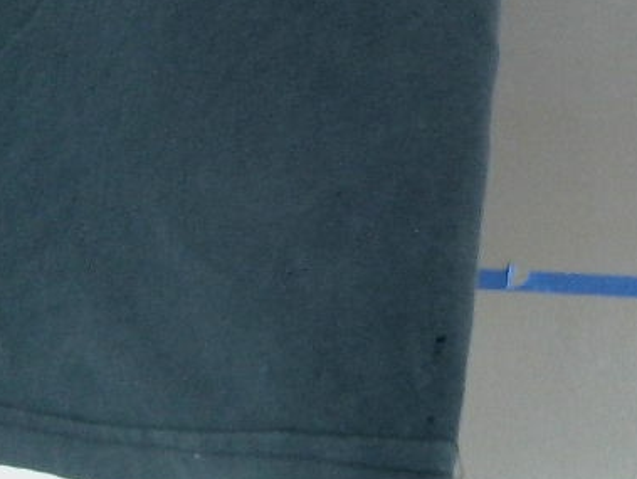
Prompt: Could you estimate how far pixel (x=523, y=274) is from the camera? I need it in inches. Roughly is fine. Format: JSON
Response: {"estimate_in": 14}

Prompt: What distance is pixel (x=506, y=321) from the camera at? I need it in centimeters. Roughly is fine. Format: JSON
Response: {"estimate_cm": 37}

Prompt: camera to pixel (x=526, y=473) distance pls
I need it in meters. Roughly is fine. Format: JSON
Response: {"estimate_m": 0.37}

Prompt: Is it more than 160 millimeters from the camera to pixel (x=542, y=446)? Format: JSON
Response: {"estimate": true}

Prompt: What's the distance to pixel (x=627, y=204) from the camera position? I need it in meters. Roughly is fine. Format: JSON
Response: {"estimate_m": 0.35}

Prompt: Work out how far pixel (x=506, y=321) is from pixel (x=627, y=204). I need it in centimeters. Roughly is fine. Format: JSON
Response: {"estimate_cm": 8}

